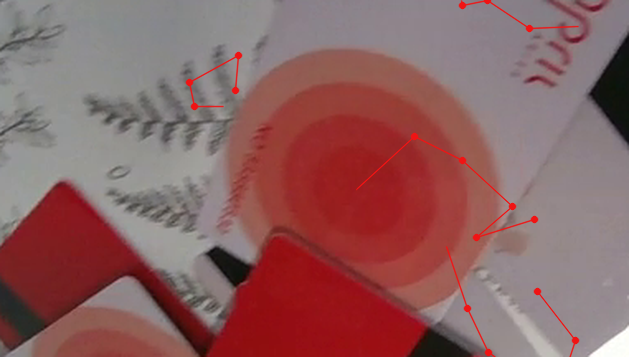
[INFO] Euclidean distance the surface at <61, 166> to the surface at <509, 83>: 0.098 metres
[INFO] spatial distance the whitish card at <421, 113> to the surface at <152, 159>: 0.059 metres
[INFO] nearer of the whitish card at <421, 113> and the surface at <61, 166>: the whitish card at <421, 113>
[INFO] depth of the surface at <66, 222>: 0.167 metres
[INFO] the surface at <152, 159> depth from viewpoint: 0.154 metres
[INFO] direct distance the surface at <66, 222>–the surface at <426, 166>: 0.085 metres
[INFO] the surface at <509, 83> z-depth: 0.120 metres
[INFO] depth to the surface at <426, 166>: 0.130 metres
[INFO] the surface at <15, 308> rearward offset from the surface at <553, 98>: 0.066 metres
